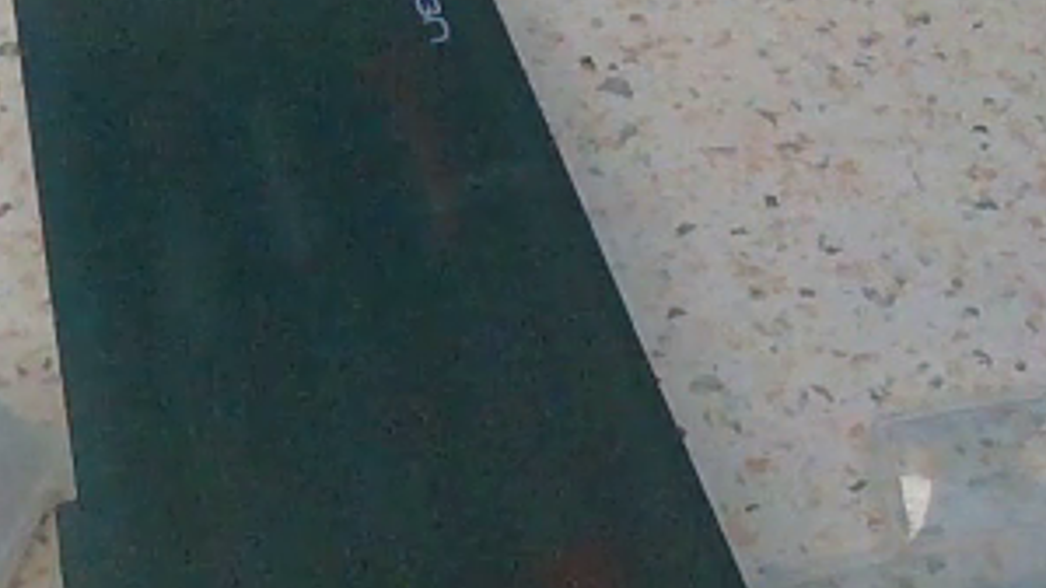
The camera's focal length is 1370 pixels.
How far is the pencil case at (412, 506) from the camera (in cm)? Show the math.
True size: about 7.1 cm
Opposite edges: (72, 574), (686, 453)
Size in the image = sqrt((686 - 72)^2 + (574 - 453)^2) = 626 px
Depth = focal length * true size / size in the image = 1370 * 7.1 / 626 = 15.5 cm
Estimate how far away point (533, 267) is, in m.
0.176
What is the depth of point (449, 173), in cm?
18.4
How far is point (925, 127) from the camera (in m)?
0.220
